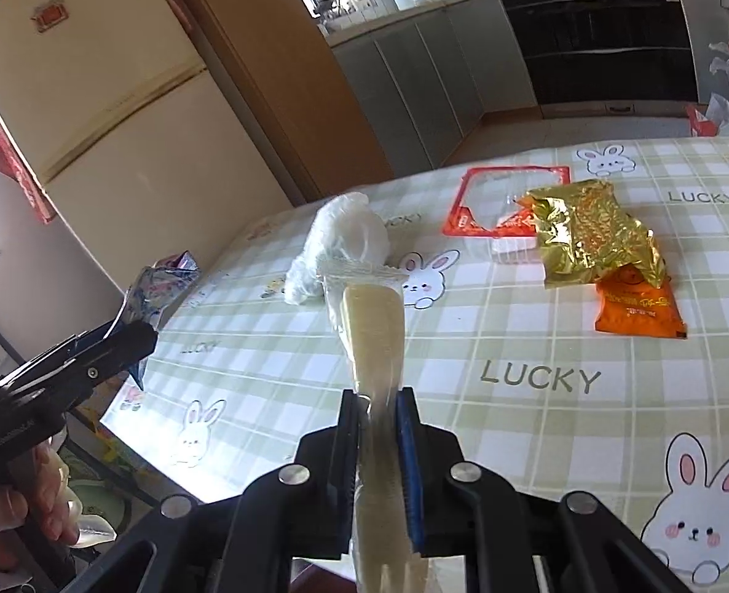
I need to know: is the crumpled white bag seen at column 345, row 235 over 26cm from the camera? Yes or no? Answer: Yes.
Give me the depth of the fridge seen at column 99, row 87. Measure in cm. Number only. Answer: 55.9
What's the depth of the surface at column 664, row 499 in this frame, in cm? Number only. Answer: 14.9
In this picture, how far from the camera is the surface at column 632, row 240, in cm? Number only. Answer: 26.2
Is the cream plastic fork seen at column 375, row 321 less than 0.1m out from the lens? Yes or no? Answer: No.
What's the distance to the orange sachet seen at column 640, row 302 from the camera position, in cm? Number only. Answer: 24.5
